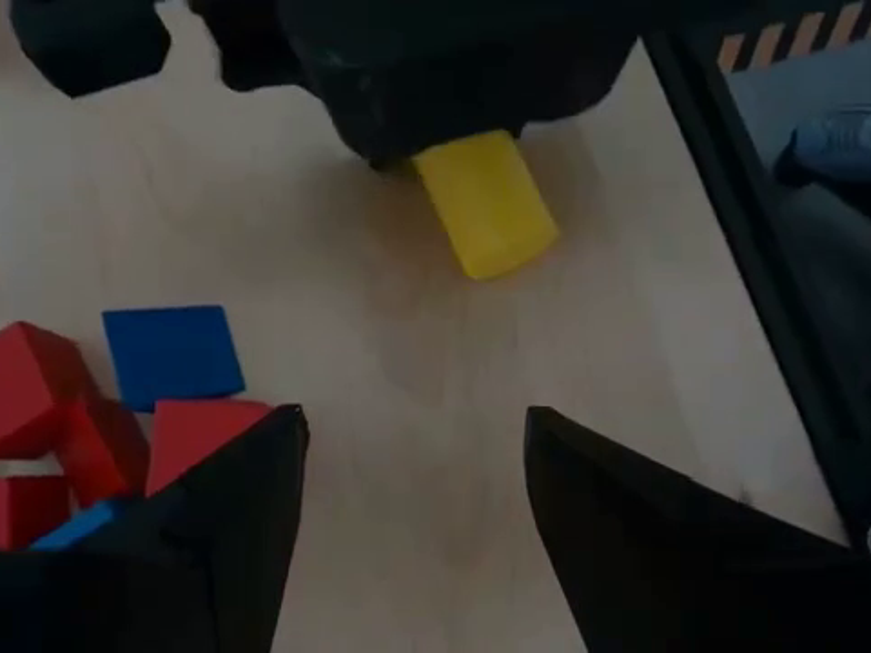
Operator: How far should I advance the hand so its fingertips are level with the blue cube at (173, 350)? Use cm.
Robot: Approximately 7.4 cm.
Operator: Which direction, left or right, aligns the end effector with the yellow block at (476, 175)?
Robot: It's right for the yellow block at (476, 175).
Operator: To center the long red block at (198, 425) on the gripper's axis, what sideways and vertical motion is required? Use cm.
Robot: To line the gripper up with the long red block at (198, 425) in its own frame, it should move 5.7 cm to the left and 2.5 cm down.
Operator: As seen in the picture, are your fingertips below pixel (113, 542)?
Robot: No.
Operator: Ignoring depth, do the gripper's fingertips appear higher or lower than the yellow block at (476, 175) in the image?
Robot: In the image, the gripper's fingertips appear lower than the yellow block at (476, 175).
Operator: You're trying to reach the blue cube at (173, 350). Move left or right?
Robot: From what I can see, left.
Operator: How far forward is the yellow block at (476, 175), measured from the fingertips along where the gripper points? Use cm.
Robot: The yellow block at (476, 175): 8.4 cm.
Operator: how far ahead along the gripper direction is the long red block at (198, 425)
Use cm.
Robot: That'd be 4.8 cm.
